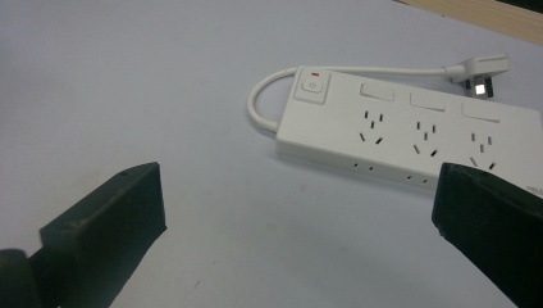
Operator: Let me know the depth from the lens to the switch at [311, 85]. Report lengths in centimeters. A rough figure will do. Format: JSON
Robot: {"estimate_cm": 25}
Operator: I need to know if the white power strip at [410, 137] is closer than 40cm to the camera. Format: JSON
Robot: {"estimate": true}
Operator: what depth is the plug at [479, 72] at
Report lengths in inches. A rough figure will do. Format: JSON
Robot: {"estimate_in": 10}
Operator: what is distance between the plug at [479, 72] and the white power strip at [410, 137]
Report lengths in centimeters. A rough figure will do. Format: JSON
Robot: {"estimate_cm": 10}
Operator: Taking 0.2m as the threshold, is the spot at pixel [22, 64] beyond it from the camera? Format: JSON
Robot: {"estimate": true}
